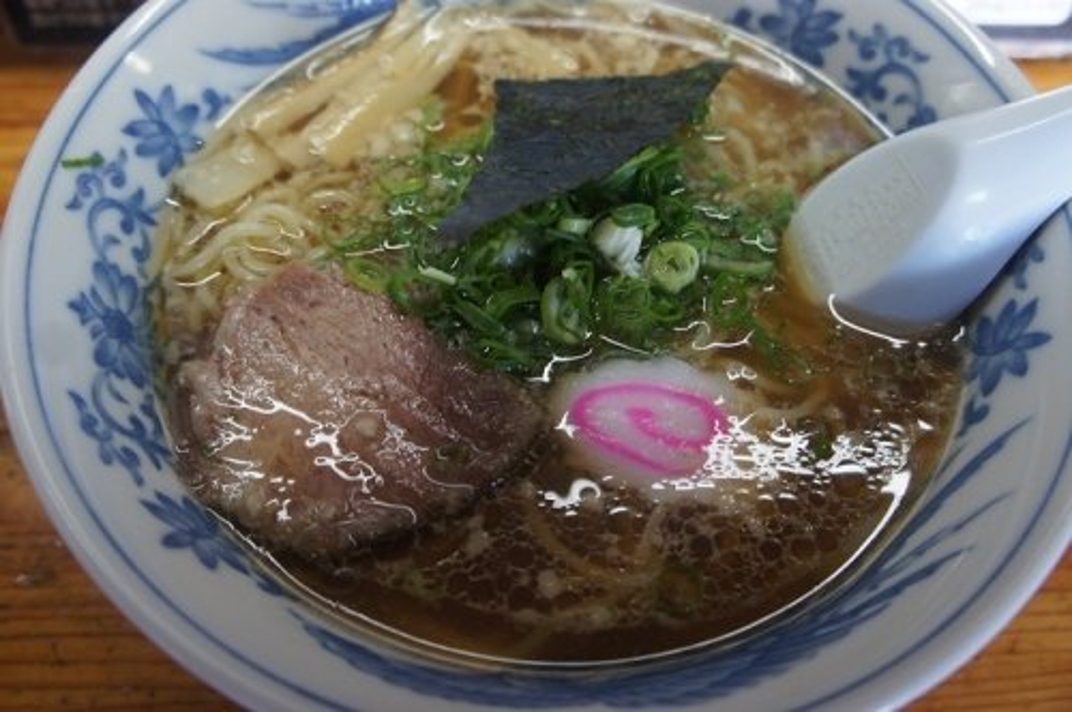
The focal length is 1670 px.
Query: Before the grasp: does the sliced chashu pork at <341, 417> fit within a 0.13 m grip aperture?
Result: yes
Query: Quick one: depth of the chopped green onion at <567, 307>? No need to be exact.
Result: approx. 34 cm
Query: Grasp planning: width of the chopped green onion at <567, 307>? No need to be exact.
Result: approx. 1 cm
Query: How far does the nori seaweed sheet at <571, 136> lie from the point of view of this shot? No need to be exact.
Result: approx. 35 cm
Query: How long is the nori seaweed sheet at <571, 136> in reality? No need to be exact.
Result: approx. 7 cm
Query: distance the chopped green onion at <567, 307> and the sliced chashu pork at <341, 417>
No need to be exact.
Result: approx. 5 cm
